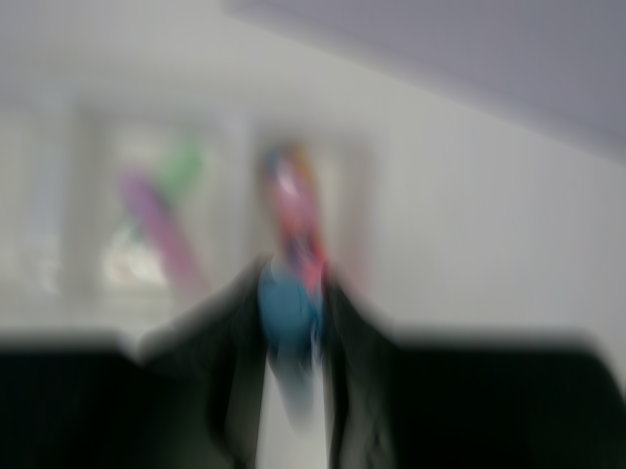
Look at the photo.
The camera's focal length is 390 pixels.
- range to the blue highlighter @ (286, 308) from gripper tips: 4.0 centimeters
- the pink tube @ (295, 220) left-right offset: left: 1.0 centimeters
